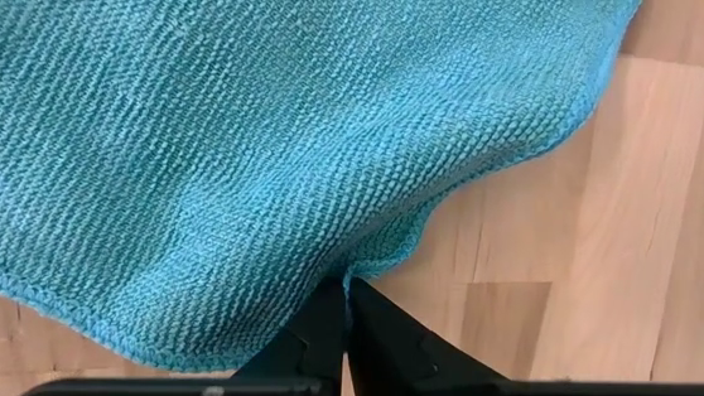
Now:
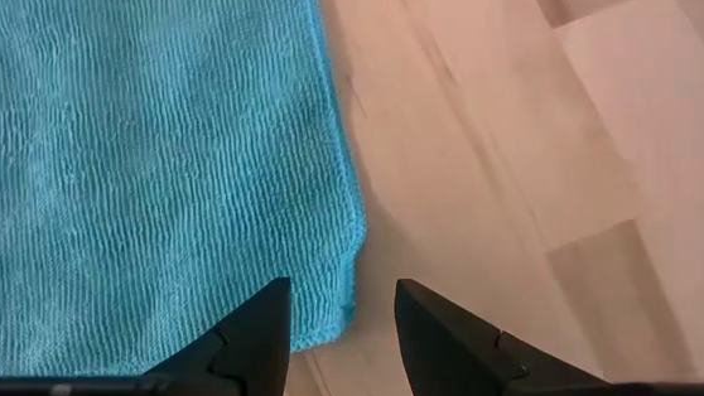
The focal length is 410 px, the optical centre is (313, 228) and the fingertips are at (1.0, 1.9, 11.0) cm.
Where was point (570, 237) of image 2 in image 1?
[496, 276]
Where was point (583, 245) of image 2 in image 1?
[502, 288]
